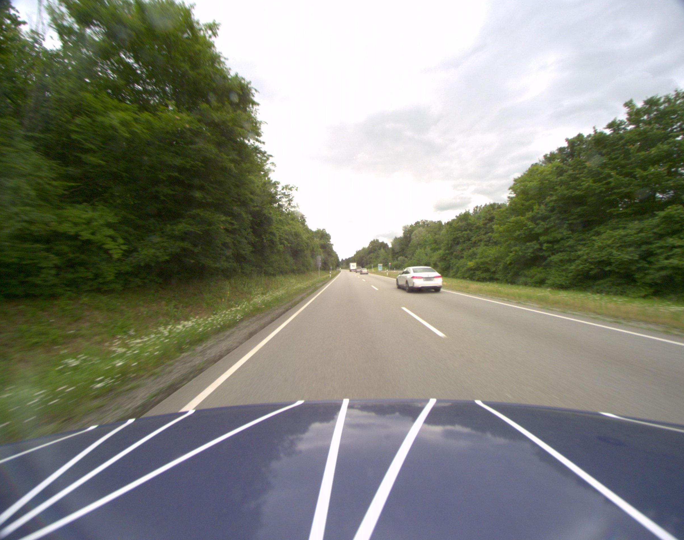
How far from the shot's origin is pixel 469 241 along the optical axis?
135 ft

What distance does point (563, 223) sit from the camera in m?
21.4

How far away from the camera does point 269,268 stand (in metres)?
24.2

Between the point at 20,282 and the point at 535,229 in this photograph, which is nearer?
the point at 20,282

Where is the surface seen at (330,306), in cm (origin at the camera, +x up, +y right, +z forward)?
(-159, -52, 1130)

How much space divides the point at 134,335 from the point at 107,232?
10.4 feet

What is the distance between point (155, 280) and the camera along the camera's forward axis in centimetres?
1047

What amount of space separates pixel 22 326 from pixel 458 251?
44356 mm

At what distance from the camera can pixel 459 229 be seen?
42779mm

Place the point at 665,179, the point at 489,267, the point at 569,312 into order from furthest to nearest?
1. the point at 489,267
2. the point at 665,179
3. the point at 569,312

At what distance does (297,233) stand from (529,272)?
24516 mm

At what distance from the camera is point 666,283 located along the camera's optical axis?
42.5 ft

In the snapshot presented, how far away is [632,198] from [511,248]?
8.44 m

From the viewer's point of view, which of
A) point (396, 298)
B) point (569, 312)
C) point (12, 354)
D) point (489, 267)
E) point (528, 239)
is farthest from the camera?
point (489, 267)

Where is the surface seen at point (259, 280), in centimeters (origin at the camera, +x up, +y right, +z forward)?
(-83, -662, 2071)

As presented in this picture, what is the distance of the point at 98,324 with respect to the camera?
6.73 m

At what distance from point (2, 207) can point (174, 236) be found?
3.69 m

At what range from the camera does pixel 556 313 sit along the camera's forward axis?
8.32 meters

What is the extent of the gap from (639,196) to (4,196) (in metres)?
27.4

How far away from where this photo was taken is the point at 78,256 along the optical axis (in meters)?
7.39

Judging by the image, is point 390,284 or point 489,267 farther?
point 489,267

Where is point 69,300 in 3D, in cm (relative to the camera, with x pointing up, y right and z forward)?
(-78, -697, 669)

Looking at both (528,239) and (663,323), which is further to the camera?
(528,239)
